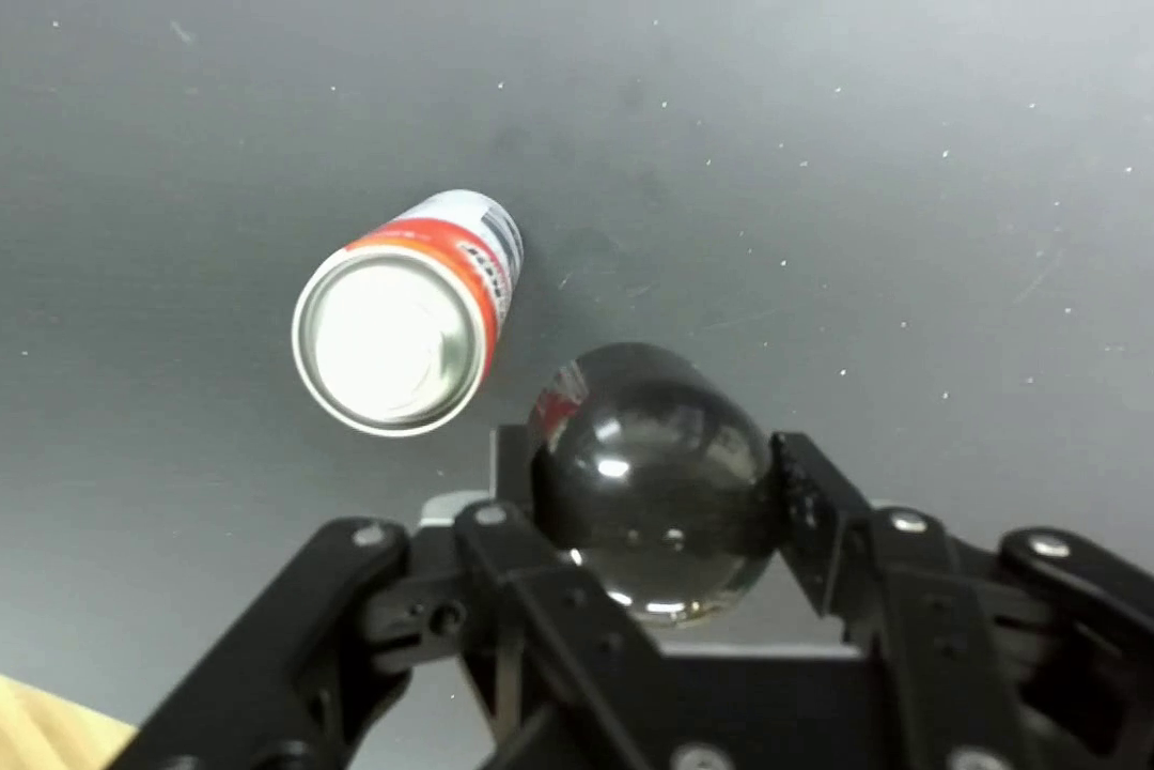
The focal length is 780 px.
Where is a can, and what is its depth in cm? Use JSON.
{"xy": [410, 311], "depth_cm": 18.7}
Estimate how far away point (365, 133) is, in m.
0.325
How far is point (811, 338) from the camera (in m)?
0.340
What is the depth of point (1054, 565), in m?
0.112
